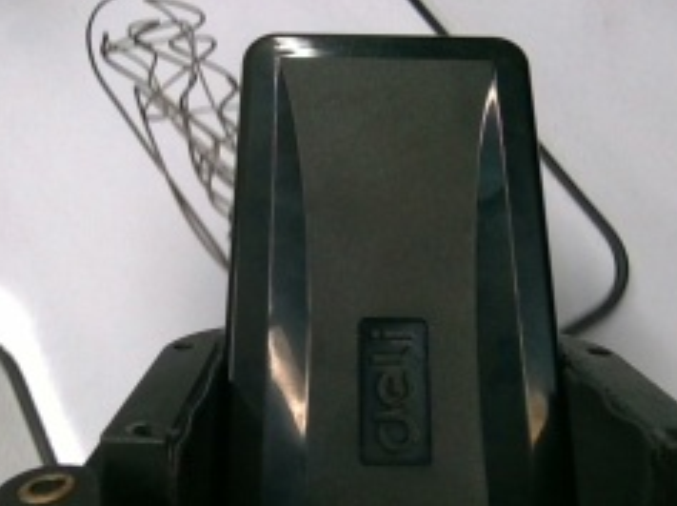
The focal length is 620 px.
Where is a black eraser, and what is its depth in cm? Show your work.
Location: (387, 341)
Edges: (229, 353), (555, 353)
Size in the image = 555 - 229 = 326 px
Real size ≈ 4.2 cm
Depth = focal length * real size / size in the image = 620 * 4.2 / 326 = 8.0 cm
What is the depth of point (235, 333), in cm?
8.1
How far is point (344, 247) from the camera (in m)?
0.08
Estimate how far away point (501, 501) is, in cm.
7.6
